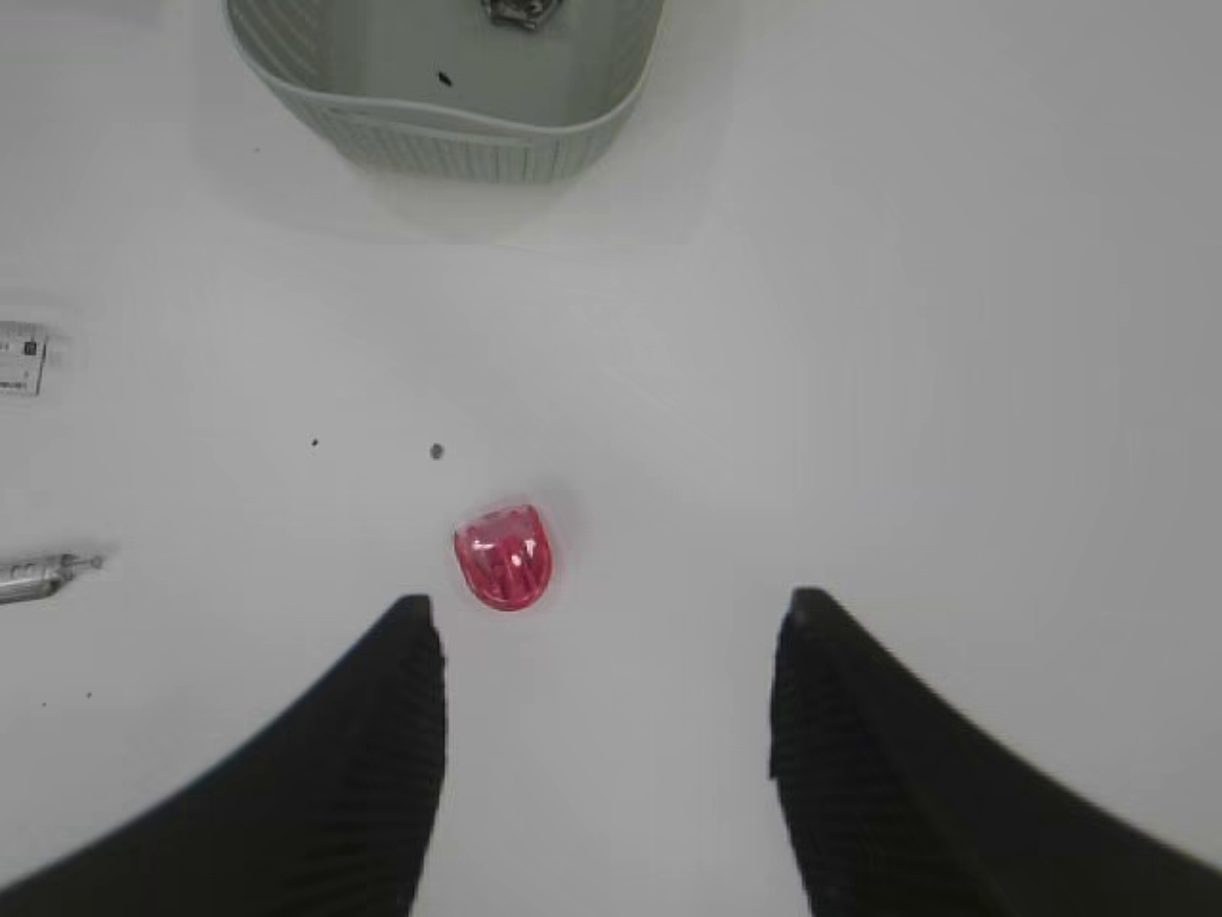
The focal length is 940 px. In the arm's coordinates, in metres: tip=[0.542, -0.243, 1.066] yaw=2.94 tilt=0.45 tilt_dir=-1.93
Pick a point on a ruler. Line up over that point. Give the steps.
Ruler: pixel (23, 342)
Where the gripper would land: (545, 495)
Error right in the image ≈ -0.210 m
Error up in the image ≈ 0.065 m
Image right, in the arm's axes = (cos(yaw), sin(yaw)) = (cos(2.94), sin(2.94)) = (-0.980, 0.200)
Image up, in the arm's axes = (-sin(yaw), cos(yaw)) = (-0.200, -0.980)
Move = error right × image right + error up × image up = -0.210 × (-0.980, 0.200) + 0.065 × (-0.200, -0.980) = (0.193, -0.106) m
Target = tip + move = (0.542, -0.243) + (0.193, -0.106) = (0.735, -0.349) m
Length of the move = √(0.193² + (-0.106)²) = 0.220 m
Lined up before the move (within 0.02 m)? 0.220 ≥ 0.02, so no
